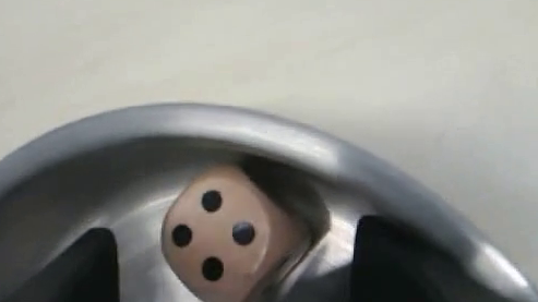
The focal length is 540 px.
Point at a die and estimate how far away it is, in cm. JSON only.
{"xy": [230, 240], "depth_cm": 11.0}
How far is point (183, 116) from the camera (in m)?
0.113
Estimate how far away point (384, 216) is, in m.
0.102
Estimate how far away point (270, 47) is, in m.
0.161
